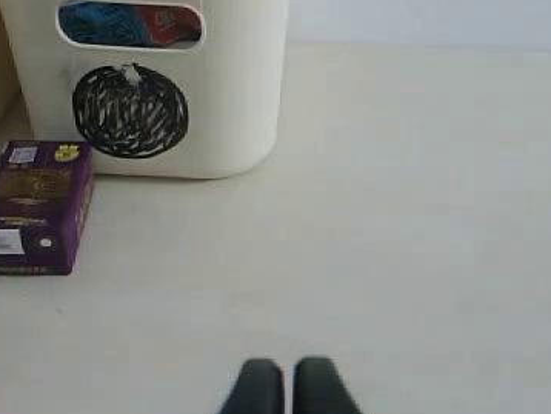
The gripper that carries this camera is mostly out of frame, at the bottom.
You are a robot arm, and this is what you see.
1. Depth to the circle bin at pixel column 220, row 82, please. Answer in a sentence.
In this image, the depth of the circle bin at pixel column 220, row 82 is roughly 43 centimetres.
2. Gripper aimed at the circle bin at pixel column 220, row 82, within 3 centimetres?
No.
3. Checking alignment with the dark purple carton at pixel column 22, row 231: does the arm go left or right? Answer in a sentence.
Relative to my fingers, the dark purple carton at pixel column 22, row 231 is on my left.
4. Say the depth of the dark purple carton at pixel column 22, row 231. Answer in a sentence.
The camera sees the dark purple carton at pixel column 22, row 231 at a depth of 38 centimetres.
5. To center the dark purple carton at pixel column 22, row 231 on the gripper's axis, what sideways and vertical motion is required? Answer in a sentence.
The in-plane displacement from the gripper axis to the dark purple carton at pixel column 22, row 231 amounts to 14 centimetres left and 7 centimetres down.
